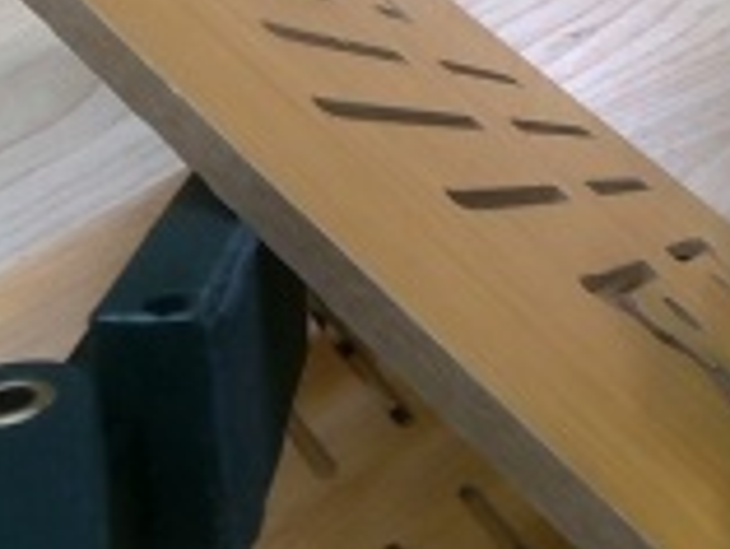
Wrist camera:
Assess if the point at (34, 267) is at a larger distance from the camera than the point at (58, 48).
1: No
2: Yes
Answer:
1
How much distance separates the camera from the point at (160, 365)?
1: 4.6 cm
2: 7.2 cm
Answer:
2
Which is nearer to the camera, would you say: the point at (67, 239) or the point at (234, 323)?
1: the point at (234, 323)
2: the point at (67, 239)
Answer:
1
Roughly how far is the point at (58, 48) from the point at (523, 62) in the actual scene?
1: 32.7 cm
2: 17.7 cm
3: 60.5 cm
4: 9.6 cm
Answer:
4
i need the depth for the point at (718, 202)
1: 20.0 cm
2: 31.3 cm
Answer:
1
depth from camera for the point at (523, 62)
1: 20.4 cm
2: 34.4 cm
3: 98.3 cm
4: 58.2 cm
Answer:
1
